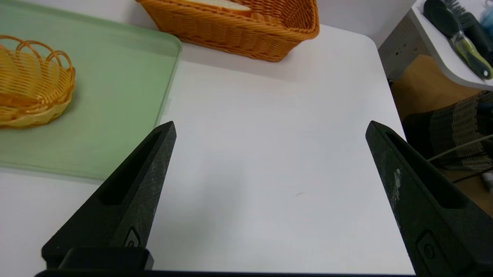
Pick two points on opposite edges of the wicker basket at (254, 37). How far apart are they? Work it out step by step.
Physical size ≈ 25.4 cm
Edges: (161, 30), (318, 30)
Size in the image = 318 - 161 = 157 px
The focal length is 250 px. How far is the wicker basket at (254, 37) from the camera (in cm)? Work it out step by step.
Distance = focal length · physical size / size in the image = 250 · 25.4 / 157 = 40.4 cm
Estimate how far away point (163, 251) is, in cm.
26.0
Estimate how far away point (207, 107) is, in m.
0.37
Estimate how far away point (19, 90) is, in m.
0.30
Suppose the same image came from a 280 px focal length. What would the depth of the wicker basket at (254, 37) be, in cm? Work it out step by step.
Distance = focal length · physical size / size in the image = 280 · 25.4 / 157 = 45.3 cm
